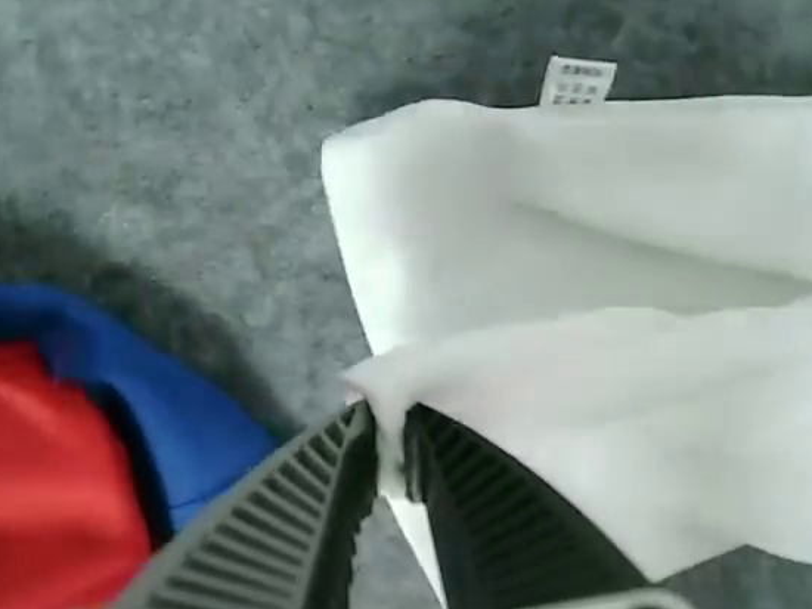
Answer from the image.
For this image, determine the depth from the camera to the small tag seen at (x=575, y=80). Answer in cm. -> 16 centimeters
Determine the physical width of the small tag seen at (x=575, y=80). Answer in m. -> 0.01 meters
